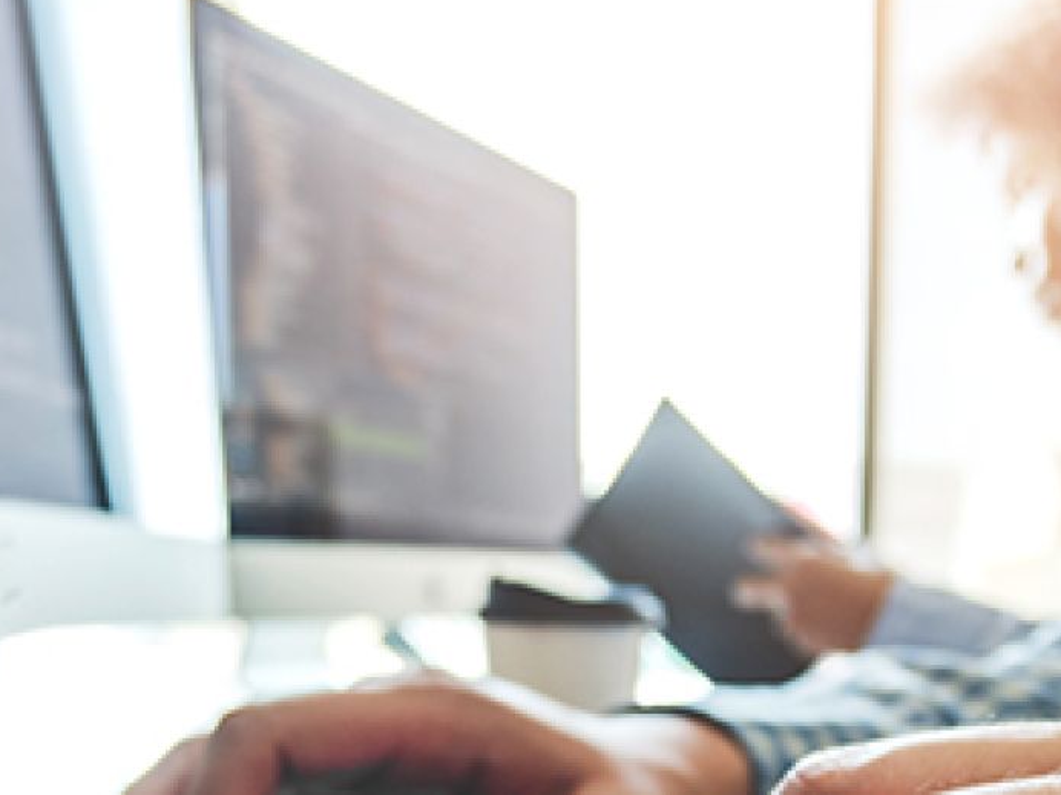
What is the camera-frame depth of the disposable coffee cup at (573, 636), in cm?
65.4
